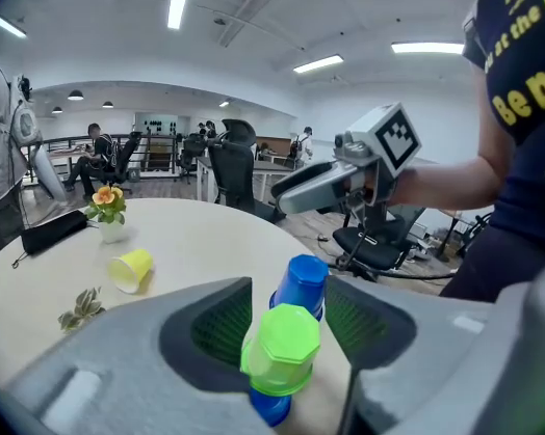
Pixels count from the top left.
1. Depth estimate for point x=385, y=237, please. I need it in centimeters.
approximately 120.7cm
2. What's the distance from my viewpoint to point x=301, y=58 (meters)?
approximately 2.590m
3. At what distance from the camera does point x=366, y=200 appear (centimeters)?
approximately 17.5cm
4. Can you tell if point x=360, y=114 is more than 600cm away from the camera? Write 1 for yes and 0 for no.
0
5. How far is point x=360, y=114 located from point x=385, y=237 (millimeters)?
approximately 3341mm
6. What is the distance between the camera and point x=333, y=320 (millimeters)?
approximately 87mm
